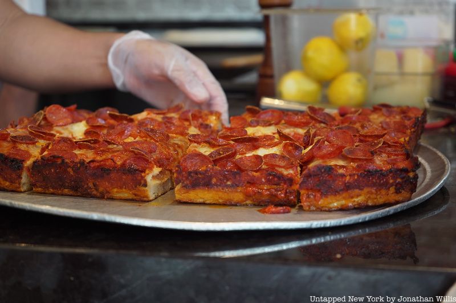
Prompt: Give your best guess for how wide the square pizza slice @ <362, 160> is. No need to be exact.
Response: The physical width of the square pizza slice @ <362, 160> comes out to 96 millimeters.

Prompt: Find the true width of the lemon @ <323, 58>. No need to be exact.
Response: The breadth of the lemon @ <323, 58> is about 62 millimeters.

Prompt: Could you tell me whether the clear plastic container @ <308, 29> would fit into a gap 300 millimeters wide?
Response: yes

